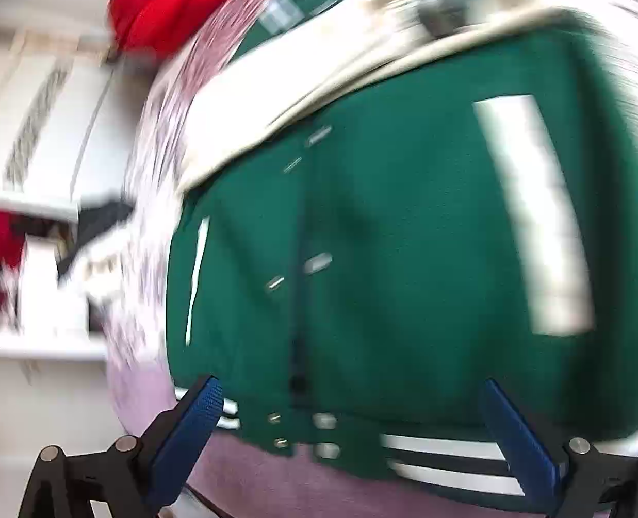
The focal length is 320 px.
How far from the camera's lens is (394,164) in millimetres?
242

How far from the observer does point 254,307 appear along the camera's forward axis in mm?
321

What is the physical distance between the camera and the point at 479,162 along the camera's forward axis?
0.645 ft

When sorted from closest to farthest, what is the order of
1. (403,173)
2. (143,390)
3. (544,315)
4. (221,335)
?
(544,315)
(403,173)
(221,335)
(143,390)

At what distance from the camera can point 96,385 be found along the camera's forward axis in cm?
159.8

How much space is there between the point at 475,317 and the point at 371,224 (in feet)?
0.358

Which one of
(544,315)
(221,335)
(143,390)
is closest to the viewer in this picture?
(544,315)

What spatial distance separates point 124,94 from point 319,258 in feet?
6.412

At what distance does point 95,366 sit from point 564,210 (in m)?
2.311

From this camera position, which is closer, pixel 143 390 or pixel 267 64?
pixel 267 64

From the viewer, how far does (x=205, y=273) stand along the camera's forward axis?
39.4 centimetres

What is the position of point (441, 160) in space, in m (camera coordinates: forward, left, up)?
(0.217, -0.090, 0.076)

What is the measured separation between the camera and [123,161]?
146.6cm

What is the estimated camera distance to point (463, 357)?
18.3 cm

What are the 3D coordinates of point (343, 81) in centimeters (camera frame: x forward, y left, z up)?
(28.2, -2.1, 17.9)

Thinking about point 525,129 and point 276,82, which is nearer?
point 525,129

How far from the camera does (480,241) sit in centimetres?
19.0

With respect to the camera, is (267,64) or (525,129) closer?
(525,129)

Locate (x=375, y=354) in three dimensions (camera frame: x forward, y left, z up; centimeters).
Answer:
(22.7, -4.2, -7.1)

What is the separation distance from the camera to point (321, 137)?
0.306m

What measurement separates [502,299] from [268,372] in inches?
8.74

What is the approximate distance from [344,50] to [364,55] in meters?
0.035

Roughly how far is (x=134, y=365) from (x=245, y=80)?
0.670 metres
